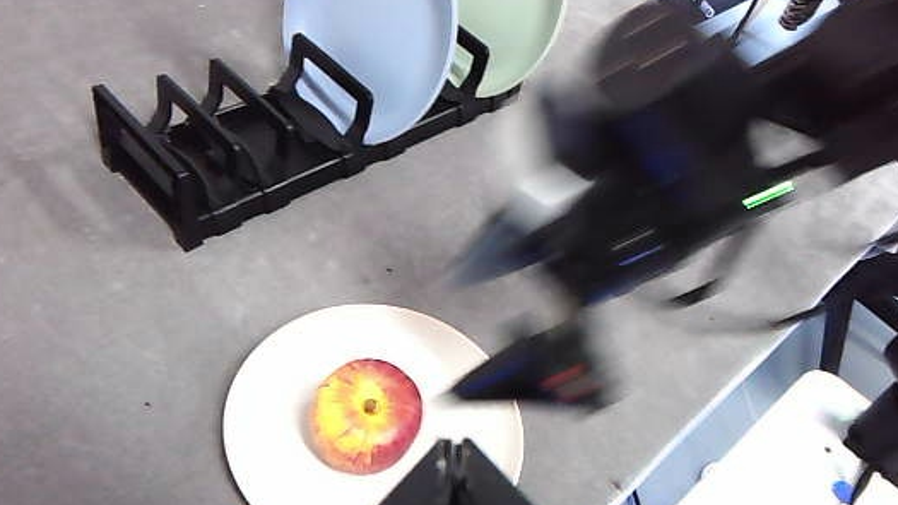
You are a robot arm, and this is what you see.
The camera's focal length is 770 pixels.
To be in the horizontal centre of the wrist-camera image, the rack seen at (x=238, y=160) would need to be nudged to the right.
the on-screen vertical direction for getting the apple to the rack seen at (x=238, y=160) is up
